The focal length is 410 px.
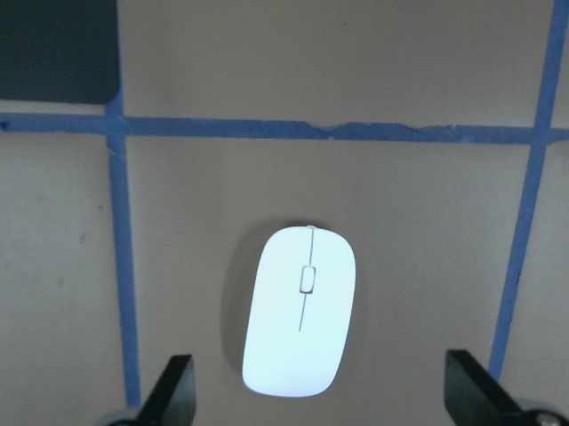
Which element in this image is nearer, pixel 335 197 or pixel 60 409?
pixel 335 197

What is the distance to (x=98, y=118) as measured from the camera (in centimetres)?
21.9

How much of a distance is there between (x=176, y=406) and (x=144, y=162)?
0.142 meters

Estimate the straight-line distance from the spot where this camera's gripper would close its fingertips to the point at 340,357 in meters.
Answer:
0.118

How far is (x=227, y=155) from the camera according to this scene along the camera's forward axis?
0.229 m

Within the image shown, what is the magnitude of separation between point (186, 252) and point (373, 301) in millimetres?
119

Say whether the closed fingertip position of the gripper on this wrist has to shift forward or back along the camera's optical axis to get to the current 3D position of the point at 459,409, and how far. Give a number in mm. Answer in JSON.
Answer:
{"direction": "back", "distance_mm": 27}

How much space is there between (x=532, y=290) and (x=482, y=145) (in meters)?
0.103

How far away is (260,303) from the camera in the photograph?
0.782 ft

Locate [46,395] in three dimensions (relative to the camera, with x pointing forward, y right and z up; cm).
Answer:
(26.4, -15.4, -11.7)

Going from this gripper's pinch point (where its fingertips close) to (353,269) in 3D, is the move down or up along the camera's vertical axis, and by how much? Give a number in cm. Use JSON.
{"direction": "up", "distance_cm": 2.5}

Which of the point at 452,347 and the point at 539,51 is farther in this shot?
the point at 452,347

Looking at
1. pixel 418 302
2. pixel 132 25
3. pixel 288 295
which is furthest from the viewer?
pixel 418 302

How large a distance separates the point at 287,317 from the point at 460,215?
12.0cm

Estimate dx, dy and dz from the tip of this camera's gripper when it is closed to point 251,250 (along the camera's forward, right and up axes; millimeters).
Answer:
(85, -33, 35)

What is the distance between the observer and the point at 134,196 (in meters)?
0.232

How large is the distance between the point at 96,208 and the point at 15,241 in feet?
0.168

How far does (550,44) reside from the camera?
22.3 centimetres

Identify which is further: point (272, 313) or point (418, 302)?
point (418, 302)

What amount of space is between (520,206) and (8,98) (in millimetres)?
292

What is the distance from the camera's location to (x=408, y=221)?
0.808ft

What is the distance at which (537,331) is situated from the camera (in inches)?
10.76

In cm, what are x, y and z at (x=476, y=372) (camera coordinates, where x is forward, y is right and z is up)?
(12.6, 5.8, -4.9)

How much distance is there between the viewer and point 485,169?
0.789 feet

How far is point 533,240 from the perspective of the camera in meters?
0.255

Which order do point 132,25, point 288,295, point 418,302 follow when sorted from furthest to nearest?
point 418,302 → point 288,295 → point 132,25

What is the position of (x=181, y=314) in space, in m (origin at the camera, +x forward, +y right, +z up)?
(0.254, -0.064, -0.063)
